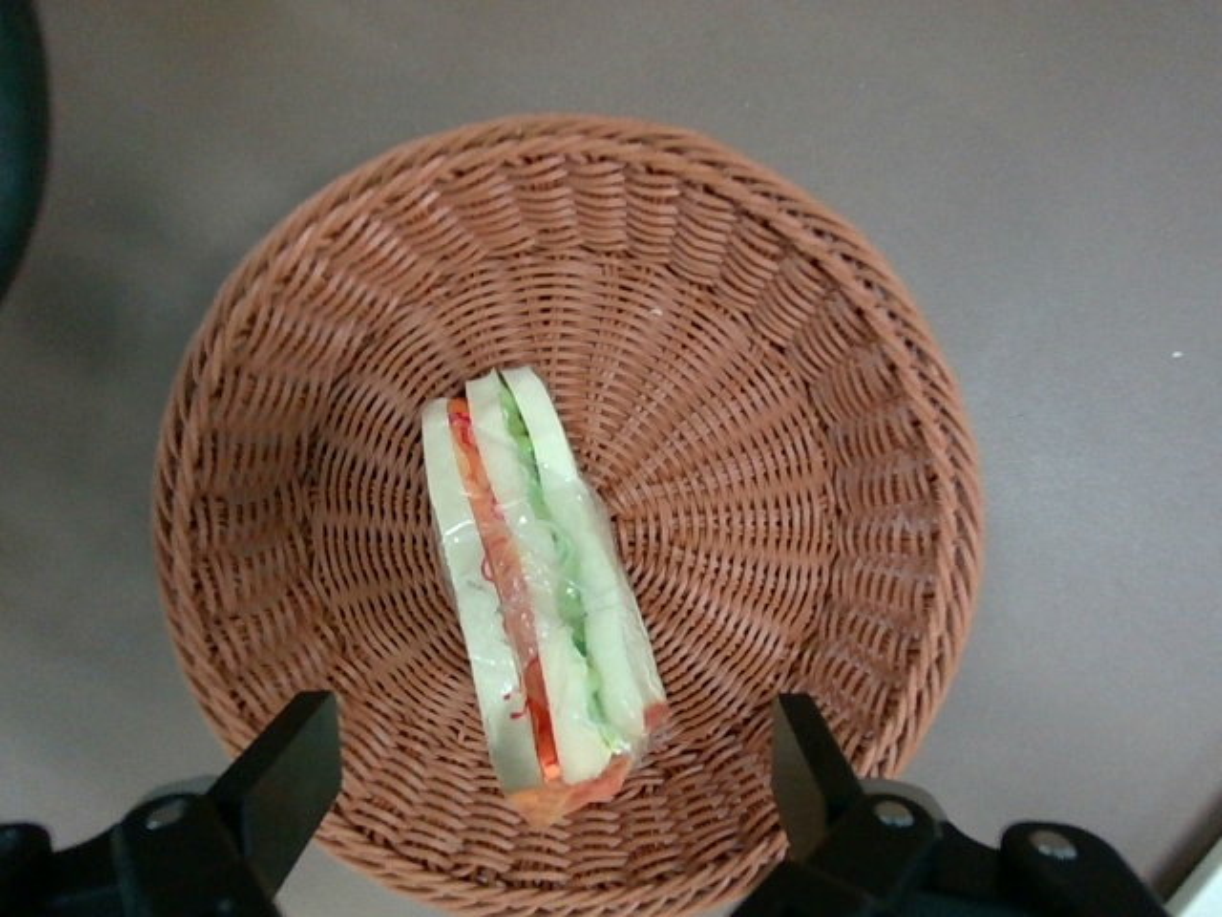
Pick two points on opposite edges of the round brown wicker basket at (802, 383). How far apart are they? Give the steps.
True size ≈ 29.1 cm
Edge pixels: (153, 515), (982, 515)
Size in pixels = 982 − 153 = 829 px
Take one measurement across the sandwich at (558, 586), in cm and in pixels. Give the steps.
True size ≈ 5.1 cm
Edge pixels: (458, 614), (620, 569)
Size in pixels = √((620 − 458)² + (614 − 569)²) = 168 px
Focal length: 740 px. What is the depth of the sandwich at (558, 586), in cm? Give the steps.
Depth = focal length × true size / size in pixels = 740 × 5.1 / 168 = 22.5 cm
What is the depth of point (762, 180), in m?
0.24
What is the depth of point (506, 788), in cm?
19.7
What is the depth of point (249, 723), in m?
0.28
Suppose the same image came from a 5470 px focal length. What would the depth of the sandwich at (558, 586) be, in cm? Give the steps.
Depth = focal length × true size / size in pixels = 5470 × 5.1 / 168 = 166.1 cm
